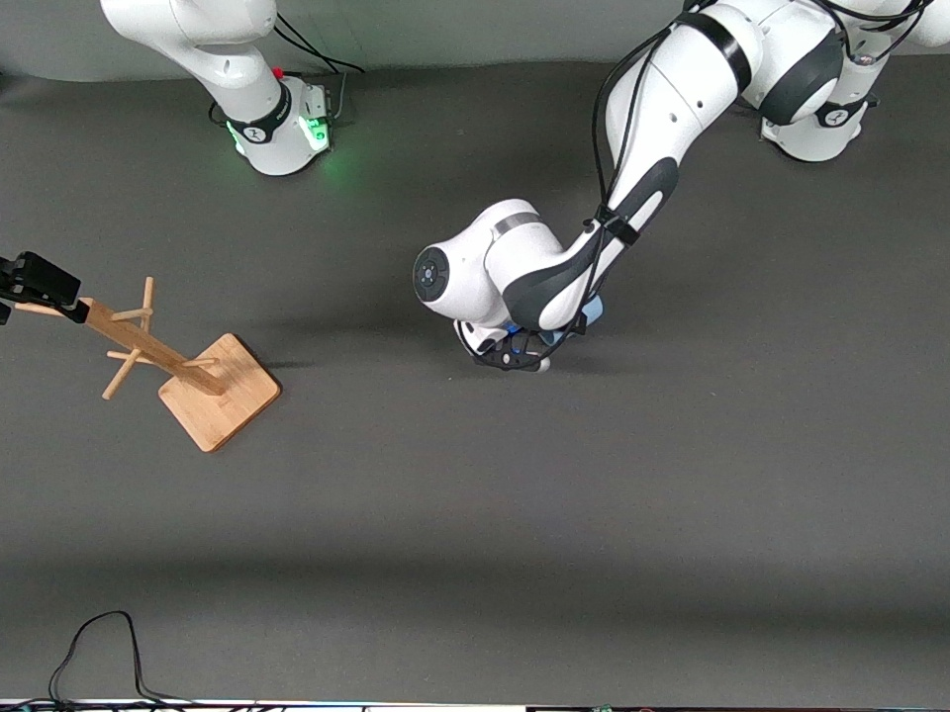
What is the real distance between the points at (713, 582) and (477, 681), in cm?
38.0
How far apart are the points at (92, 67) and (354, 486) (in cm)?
109.2
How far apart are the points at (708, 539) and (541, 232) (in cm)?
55.1
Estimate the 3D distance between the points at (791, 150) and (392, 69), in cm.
81.9
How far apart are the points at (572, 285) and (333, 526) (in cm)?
58.0
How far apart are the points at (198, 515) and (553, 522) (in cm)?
57.0
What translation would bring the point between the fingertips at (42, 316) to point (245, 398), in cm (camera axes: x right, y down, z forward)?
3.8, 11.3, 40.5
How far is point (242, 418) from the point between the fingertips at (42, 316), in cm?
42.4
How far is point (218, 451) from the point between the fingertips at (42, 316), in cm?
43.4
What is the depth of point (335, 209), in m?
1.236
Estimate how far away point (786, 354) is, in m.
1.092
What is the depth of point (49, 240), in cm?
124.2
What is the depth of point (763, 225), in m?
1.184
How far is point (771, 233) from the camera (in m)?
1.173
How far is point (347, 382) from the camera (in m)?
1.111
